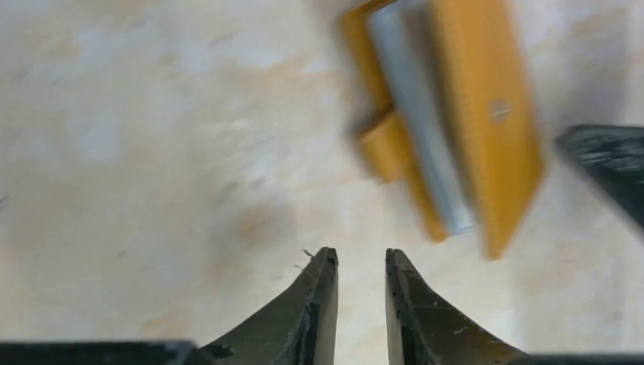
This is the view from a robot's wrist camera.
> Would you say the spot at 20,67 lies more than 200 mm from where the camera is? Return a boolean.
False
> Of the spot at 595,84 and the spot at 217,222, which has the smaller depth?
The spot at 217,222.
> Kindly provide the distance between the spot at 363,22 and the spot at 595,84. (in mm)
160 mm.
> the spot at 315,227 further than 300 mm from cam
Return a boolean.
False
